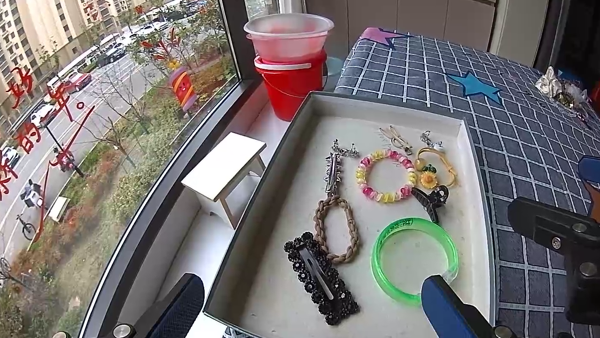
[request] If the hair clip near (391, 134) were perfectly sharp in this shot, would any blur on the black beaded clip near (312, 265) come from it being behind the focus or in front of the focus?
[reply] in front of the focus
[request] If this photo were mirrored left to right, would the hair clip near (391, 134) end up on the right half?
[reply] no
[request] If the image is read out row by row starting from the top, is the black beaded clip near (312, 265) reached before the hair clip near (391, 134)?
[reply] no
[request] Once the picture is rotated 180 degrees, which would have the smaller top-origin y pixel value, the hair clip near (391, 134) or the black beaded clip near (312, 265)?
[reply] the black beaded clip
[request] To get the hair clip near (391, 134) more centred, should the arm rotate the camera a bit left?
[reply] no
